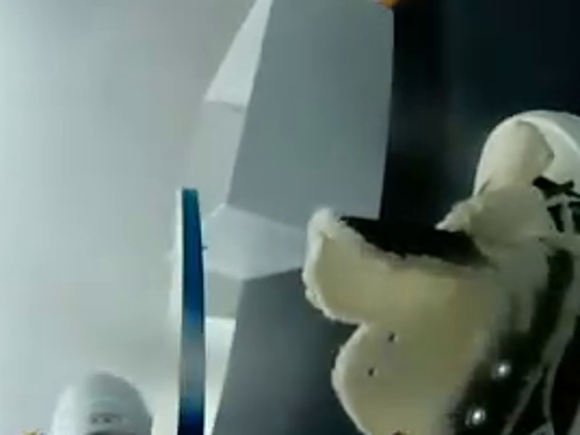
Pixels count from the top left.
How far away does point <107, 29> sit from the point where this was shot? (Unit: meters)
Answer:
approximately 1.565 meters
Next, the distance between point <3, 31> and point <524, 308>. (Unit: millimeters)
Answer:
approximately 1895 millimeters
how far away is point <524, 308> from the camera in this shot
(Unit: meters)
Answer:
approximately 0.148 meters
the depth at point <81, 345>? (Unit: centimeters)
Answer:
approximately 133.4 centimeters
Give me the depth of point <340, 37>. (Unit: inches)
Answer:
approximately 17.5 inches
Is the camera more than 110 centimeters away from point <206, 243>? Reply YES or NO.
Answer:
NO
